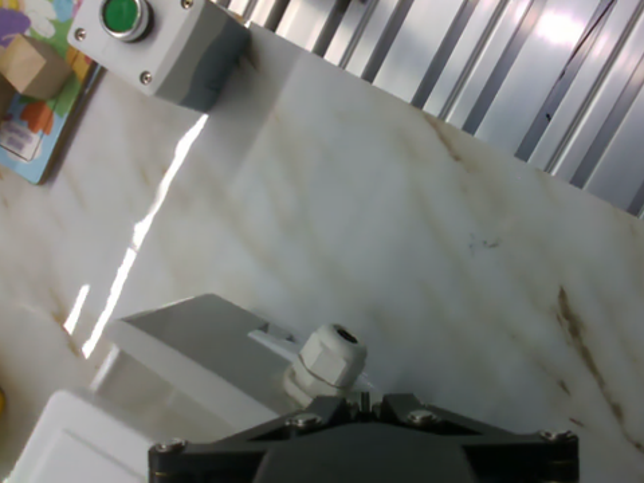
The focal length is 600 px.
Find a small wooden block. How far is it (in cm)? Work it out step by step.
Position in the image: (35, 67)
Endpoints: (14, 86), (52, 48)
Apparent size = √((52 − 14)² + (86 − 48)²) = 54 px
True size ≈ 3.7 cm
Depth = focal length × true size ÷ apparent size = 600 × 3.7 ÷ 54 = 41.1 cm
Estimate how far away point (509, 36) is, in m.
0.403
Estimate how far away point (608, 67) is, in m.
0.393
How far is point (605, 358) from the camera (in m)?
0.400
